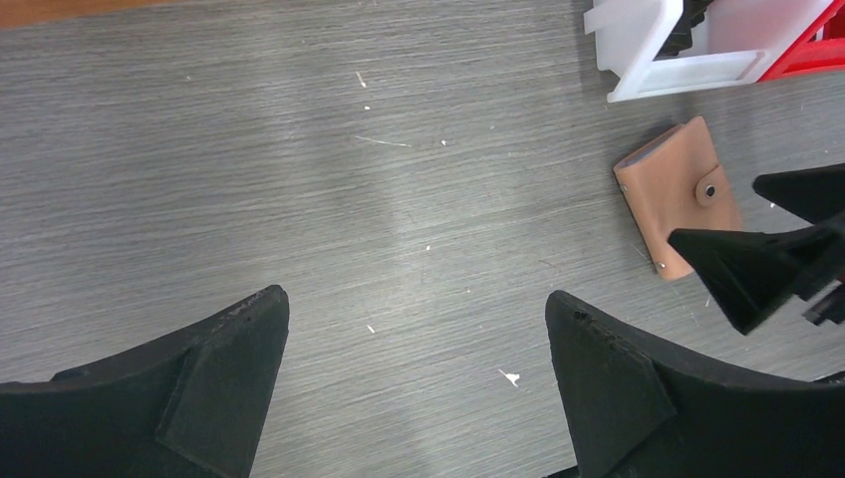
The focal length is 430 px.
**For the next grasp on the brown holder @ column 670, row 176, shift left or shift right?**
Right

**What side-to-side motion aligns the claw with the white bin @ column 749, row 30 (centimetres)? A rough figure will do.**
Right 23 centimetres

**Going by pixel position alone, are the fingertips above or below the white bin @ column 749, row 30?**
Below

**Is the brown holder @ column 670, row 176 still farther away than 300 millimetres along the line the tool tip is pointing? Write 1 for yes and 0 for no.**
0

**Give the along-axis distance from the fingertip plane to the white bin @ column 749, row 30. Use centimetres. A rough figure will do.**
22 centimetres

